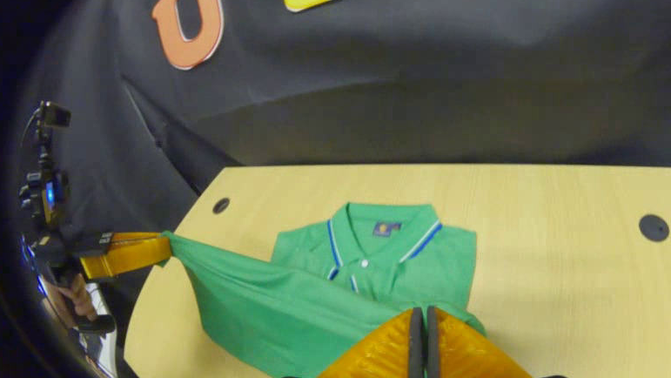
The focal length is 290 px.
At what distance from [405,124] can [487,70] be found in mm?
171

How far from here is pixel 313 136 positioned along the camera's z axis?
0.558 metres

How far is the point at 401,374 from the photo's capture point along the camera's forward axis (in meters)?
0.076

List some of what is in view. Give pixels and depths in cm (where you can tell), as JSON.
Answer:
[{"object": "stand", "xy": [41, 174]}, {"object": "light wooden desk", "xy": [576, 279], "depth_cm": 22.1}]

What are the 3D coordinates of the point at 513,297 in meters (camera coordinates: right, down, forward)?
(0.194, 0.146, 0.250)

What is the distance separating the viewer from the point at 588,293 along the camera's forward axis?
20.0 centimetres

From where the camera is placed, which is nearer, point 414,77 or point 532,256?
point 532,256

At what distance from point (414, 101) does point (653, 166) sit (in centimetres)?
46.6

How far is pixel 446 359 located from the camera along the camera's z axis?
0.271 ft

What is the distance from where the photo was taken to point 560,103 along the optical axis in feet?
0.924

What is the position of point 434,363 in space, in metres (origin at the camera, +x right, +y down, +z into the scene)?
(0.030, 0.073, 0.080)

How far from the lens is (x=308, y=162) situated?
24.96 inches

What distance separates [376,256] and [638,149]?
482mm

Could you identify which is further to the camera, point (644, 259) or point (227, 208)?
point (227, 208)

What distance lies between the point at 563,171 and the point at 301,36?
1.660ft

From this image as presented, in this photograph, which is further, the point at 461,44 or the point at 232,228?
the point at 232,228

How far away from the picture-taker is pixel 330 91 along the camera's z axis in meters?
0.454

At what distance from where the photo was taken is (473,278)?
296 mm
